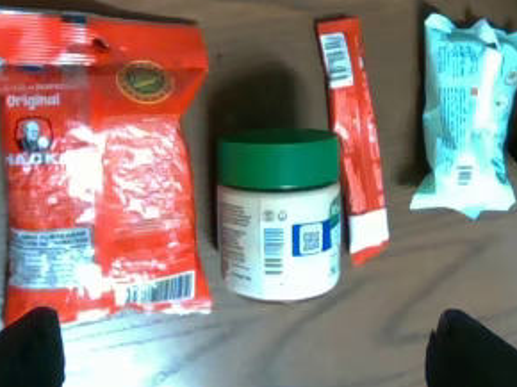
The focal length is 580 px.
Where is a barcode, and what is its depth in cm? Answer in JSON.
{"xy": [337, 65], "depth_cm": 35.7}
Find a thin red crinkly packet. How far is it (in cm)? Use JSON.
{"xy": [91, 75], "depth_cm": 28.5}
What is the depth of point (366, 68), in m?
0.372
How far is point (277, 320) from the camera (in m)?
0.370
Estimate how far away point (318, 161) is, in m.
0.298
